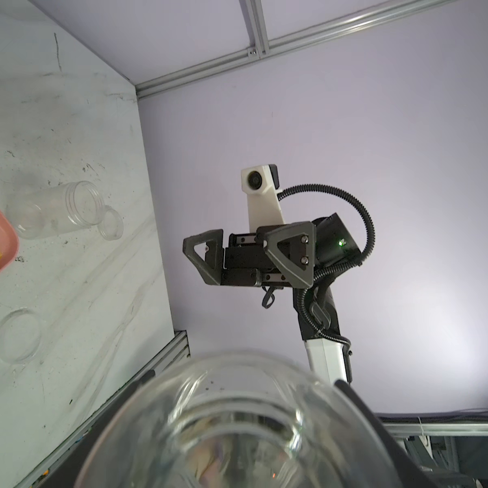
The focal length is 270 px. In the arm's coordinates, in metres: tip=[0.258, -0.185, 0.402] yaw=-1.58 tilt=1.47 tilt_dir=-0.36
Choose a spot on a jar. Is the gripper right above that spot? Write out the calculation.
Jar: pixel (237, 423)
Where the gripper would land: (240, 395)
Error right in the image ≈ -0.015 m
Error up in the image ≈ -0.010 m
Image right, in the arm's axes = (cos(yaw), sin(yaw)) = (cos(-1.58), sin(-1.58)) = (-0.009, -1.000)
Image up, in the arm's axes = (-sin(yaw), cos(yaw)) = (1.000, -0.009)
Move = error right * image right + error up * image up = -0.015 * (-0.009, -1.000) + (-0.010) * (1.000, -0.009) = (-0.010, 0.015) m
Target = tip + move = (0.258, -0.185) + (-0.010, 0.015) = (0.248, -0.170) m
Length of the move = sqrt((-0.010)^2 + 0.015^2) = 0.018 m
Lined up (within 0.02 m)? 0.018 < 0.02, so yes
